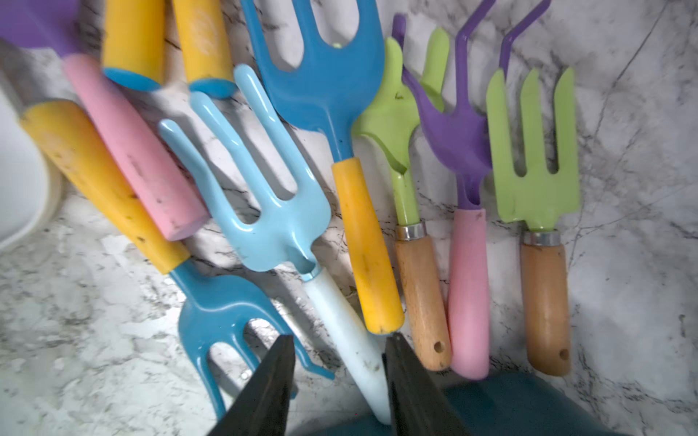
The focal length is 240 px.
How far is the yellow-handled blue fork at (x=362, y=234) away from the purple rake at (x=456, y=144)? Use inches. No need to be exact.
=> Around 3 in.
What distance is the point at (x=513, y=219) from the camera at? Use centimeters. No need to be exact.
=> Around 16 cm.
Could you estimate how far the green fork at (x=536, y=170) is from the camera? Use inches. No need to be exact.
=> Around 6 in.
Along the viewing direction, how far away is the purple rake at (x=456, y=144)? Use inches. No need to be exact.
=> Around 6 in.
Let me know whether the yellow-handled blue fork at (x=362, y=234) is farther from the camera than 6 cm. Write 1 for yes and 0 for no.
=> 1
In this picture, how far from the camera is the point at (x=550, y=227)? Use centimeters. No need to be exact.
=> Around 16 cm.
